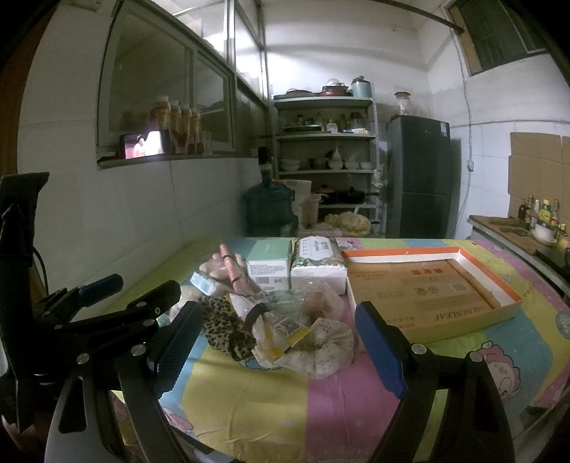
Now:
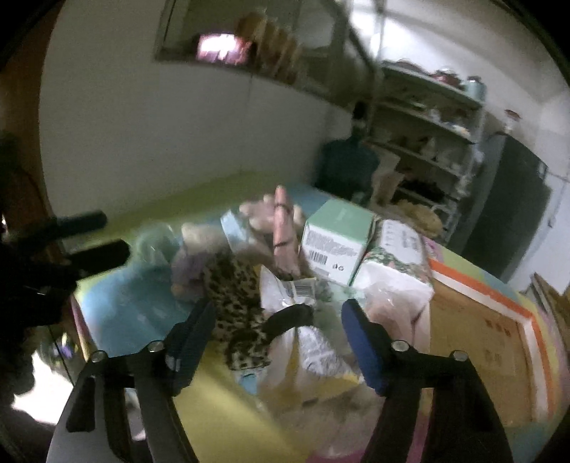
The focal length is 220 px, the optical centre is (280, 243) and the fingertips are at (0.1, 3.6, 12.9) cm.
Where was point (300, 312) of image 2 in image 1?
[260, 306]
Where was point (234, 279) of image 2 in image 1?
[216, 308]
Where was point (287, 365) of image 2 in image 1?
[265, 334]
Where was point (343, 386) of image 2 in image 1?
[302, 333]
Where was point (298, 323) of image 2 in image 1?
[262, 312]
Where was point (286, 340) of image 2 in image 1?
[259, 322]
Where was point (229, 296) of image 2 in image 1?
[217, 319]
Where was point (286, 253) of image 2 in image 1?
[241, 284]
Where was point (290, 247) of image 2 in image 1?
[242, 280]
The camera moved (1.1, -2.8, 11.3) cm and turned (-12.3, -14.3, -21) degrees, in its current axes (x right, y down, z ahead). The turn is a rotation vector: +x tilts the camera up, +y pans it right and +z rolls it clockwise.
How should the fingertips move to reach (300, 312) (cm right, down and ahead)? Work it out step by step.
Same point in image 1: (260, 306)
Lens distortion: small
With the camera's turn undone = (260, 306) rotated by (12.3, 14.3, 21) degrees = (302, 257)
Parallax in y = 257 - 312 = -55 px
Pixels from centre = 257 - 243 = 14 px
Depth = (focal length * move down - pixels from centre * move ahead) / parallax = (220 * (-2.8) - 14 * 11.3) / (-55) = (-616 - 158.2) / (-55) = -774.2 / (-55) = 14.1 cm
Right of the camera ≈ 1.3 cm
Down from the camera ≈ 4.6 cm
From the fingertips = (right, down, depth) - fingertips = (1.3, 4.6, 14.1) - (0.1, 3.6, 12.9) = (1.2, 1.0, 1.2) cm
Between the fingers? maybe
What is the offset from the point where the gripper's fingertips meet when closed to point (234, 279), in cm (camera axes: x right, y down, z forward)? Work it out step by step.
Same point in image 1: (216, 308)
Lens distortion: too large to triangulate
Depth ≈ 19.1 cm
Right of the camera = (x - centre x) * depth / focal length = (234 - 280) * 19.1 / 220 = -4.0 cm
Down from the camera = (y - centre y) * depth / focal length = (279 - 243) * 19.1 / 220 = 3.1 cm
From the fingertips = (right, down, depth) - fingertips = (-4.0, 3.1, 19.1) - (0.1, 3.6, 12.9) = (-4.1, -0.5, 6.2) cm
Between the fingers? no
